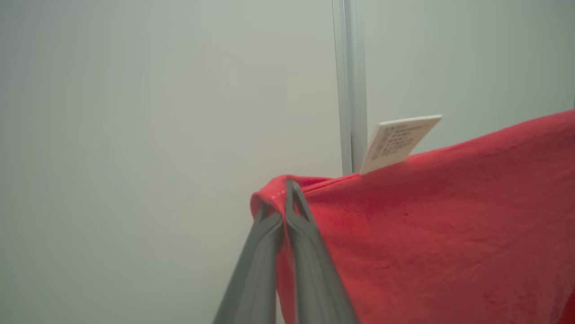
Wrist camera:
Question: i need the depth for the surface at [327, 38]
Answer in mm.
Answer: approx. 449mm

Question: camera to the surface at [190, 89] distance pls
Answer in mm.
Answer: approx. 382mm

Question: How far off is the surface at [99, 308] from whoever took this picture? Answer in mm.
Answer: approx. 382mm

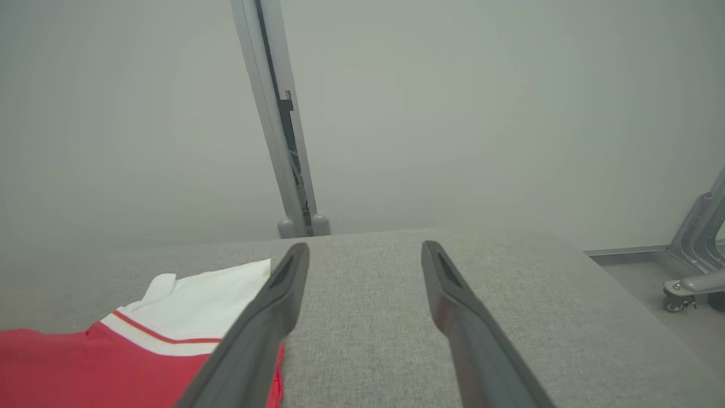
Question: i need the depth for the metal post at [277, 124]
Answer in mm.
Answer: approx. 535mm

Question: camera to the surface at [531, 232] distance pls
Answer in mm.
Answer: approx. 348mm

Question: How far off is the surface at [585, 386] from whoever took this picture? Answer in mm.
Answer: approx. 176mm

